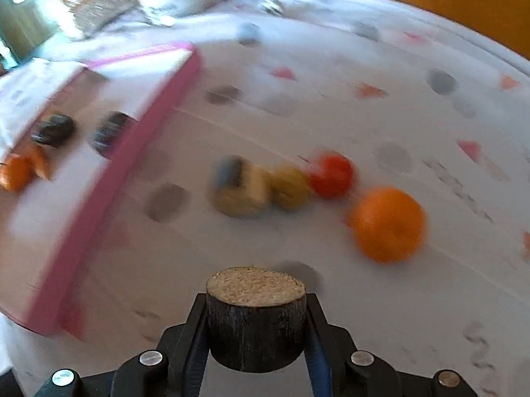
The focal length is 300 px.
### Direction check: does moving the pink tray at (x=20, y=247) to the orange at (x=387, y=223) mean going left or right in the image?
Right

### Which side is the small red tomato-like fruit at (x=330, y=175) on compared to the pink tray at (x=20, y=247) in the image, right or left?
Right

### vertically in the picture, does the pink tray at (x=20, y=247) go down or up to reach the small red tomato-like fruit at (x=330, y=175)?
Up

